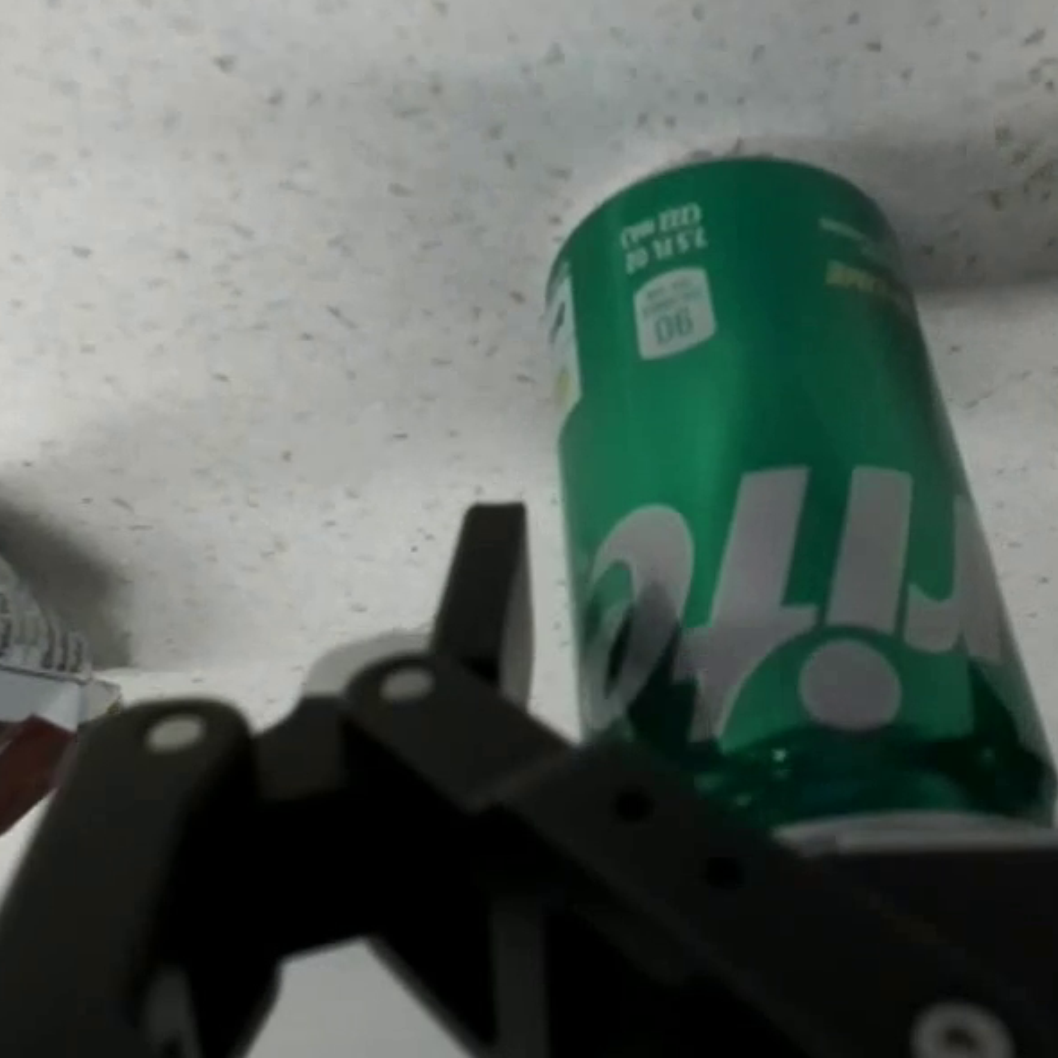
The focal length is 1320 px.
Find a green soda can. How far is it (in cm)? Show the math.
Location: (766, 431)
Edges: (570, 582), (964, 464)
Size in the image = √((964 - 570)² + (582 - 464)²) = 411 px
Physical size ≈ 5.4 cm
Depth = focal length × physical size / size in the image = 1320 × 5.4 / 411 = 17.3 cm
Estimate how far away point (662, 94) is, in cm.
18.4
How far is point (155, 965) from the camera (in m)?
0.085
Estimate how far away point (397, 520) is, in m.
0.264
